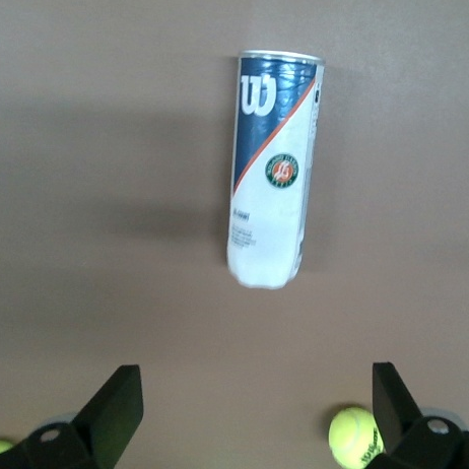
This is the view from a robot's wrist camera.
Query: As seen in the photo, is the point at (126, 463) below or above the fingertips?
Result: below
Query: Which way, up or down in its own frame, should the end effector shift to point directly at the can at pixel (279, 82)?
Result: up
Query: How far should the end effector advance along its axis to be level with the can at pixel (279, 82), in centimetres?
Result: 17.1 centimetres
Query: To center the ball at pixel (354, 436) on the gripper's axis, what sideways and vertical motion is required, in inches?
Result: right 3.8 inches; down 8.7 inches
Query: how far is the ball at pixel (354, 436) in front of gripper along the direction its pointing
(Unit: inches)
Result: 10.8 inches
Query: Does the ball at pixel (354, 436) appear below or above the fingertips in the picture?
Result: below
